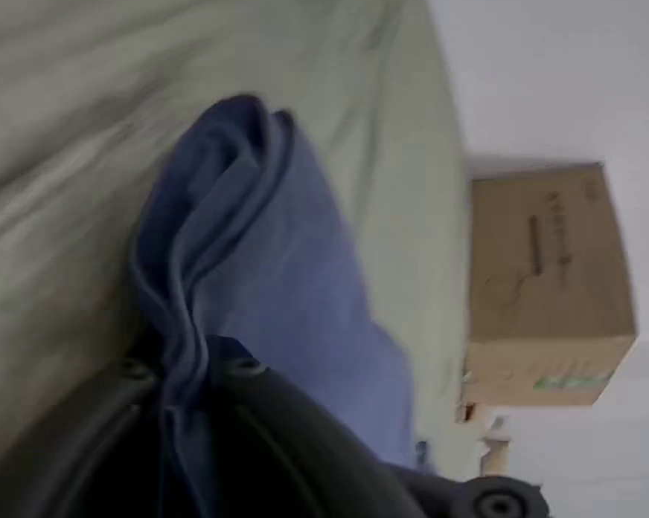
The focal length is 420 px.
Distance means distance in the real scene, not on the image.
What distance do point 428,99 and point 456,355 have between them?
1.840 feet

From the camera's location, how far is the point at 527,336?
1078 millimetres

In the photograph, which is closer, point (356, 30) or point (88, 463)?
point (88, 463)

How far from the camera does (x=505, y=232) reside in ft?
4.243

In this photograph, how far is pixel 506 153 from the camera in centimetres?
134.6

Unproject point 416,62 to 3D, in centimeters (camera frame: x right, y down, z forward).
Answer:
(14.2, -26.2, 54.8)

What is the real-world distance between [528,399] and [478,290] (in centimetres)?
50.8

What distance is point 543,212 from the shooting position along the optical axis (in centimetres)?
128.3

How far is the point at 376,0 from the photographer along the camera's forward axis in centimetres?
38.0

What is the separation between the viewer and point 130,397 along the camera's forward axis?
0.256 feet

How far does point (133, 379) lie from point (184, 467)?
0.073 feet

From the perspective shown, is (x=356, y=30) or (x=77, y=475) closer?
(x=77, y=475)

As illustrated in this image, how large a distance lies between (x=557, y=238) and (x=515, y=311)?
0.899ft

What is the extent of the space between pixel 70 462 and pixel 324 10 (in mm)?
271

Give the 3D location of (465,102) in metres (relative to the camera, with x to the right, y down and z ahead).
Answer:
(0.452, -0.445, 1.214)

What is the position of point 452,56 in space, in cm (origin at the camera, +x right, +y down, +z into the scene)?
(39.2, -53.7, 109.4)

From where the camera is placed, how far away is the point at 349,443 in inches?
2.98

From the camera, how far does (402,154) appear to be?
16.04 inches

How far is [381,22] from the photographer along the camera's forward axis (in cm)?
38.1

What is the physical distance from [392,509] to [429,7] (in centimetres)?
116.0
